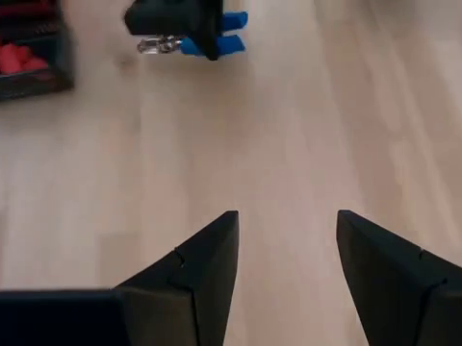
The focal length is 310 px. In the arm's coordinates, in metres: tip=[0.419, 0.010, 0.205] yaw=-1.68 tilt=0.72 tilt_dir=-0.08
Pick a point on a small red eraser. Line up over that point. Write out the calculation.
Small red eraser: at (8, 59)
Spot straight below the gripper: (276, 267)
Gap right in the image ≈ -0.318 m
Gap up in the image ≈ 0.235 m
Image right, in the arm's axes = (cos(yaw), sin(yaw)) = (cos(-1.68), sin(-1.68)) = (-0.109, -0.994)
Image up, in the arm's axes = (-sin(yaw), cos(yaw)) = (0.994, -0.109)
Move = gap right × image right + gap up × image up = -0.318 × (-0.109, -0.994) + 0.235 × (0.994, -0.109) = (0.268, 0.290) m
New position = tip + move = (0.419, 0.010) + (0.268, 0.290) = (0.687, 0.300) m
Distance to move = √(0.268² + 0.290²) = 0.395 m
Lined up already (within 0.02 m)? 0.395 ≥ 0.02, so no
